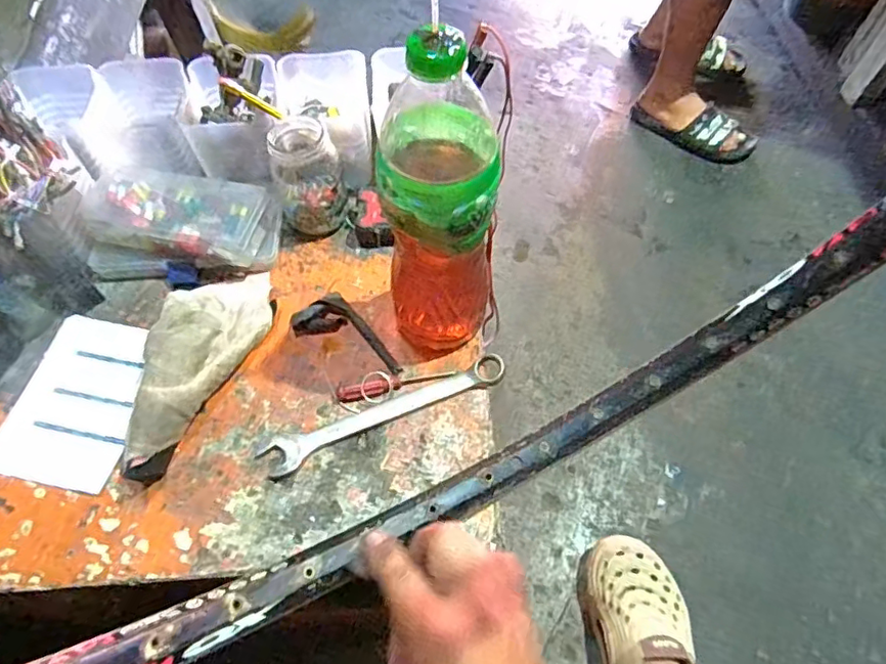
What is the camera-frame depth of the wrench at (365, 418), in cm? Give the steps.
Opposite edges: (271, 470), (505, 366)
Physical size across the line of sight: about 20.6 cm
Size in the image = sqrt((505 - 271)^2 + (470 - 366)^2) = 256 px
Focal length: about 580 px
Distance from the camera = focal length * physical size / size in the image = 580 * 20.6 / 256 = 46.7 cm
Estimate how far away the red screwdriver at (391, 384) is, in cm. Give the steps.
Opposite edges: (340, 403), (452, 372)
Physical size across the line of sight: about 9.6 cm
Size in the image = sqrt((452 - 340)^2 + (403 - 372)^2) = 116 px
Distance from the camera = focal length * physical size / size in the image = 580 * 9.6 / 116 = 48.0 cm
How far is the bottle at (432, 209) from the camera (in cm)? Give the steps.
Opposite edges: (440, 23), (438, 353)
Physical size across the line of sight: about 23.2 cm
Size in the image = sqrt((440 - 438)^2 + (353 - 23)^2) = 330 px
Distance from the camera = focal length * physical size / size in the image = 580 * 23.2 / 330 = 40.8 cm
